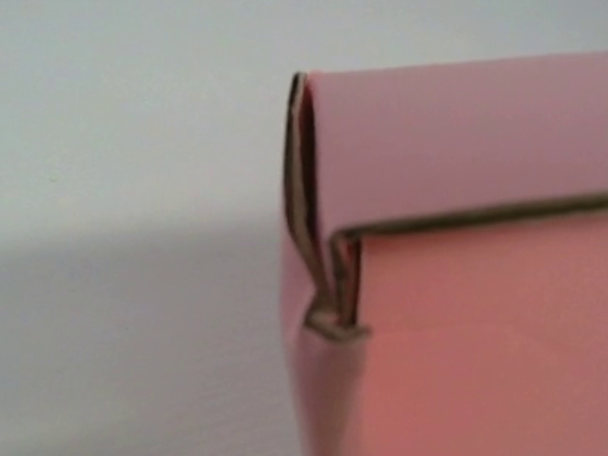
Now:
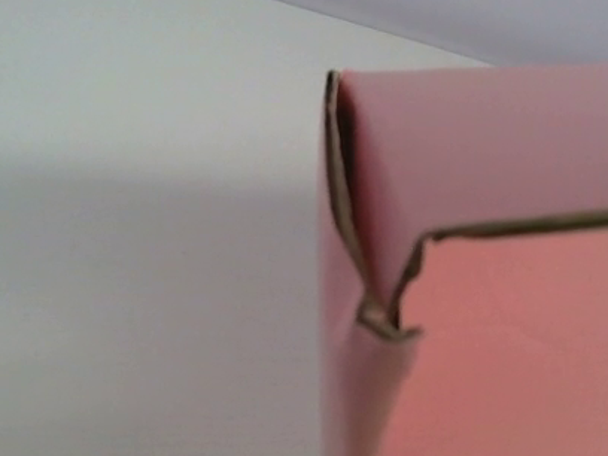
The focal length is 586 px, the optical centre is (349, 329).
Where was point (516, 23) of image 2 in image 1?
out of view
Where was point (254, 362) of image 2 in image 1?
[147, 268]
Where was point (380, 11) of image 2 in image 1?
out of view
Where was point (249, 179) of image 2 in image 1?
[110, 92]
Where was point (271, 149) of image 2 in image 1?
[130, 59]
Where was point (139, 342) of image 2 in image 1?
[11, 273]
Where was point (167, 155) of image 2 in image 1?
[11, 85]
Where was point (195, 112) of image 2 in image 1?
[36, 37]
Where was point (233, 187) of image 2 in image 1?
[92, 103]
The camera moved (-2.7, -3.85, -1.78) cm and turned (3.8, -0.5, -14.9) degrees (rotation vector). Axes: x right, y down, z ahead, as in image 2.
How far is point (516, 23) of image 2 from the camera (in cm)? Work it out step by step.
Match in image 1: out of view, so can't triangulate
Estimated depth ≈ 50.0 cm
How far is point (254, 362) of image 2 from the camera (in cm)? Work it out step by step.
Match in image 1: (147, 268)
Lens distortion: small
Without the rotation = (147, 268) rotated by (-3.8, 0.5, 14.9) degrees = (171, 258)
Disparity in y = 258 - 362 = -104 px
Pixels from centre = 258 - 329 = -71 px
Depth = (focal length · move down - pixels from centre · move ahead) / disparity = (586 · (-3.85) - (-71) · (-1.78)) / (-104) = (-2256.1 - 126.38) / (-104) = -2382.48 / (-104) = 22.9 cm
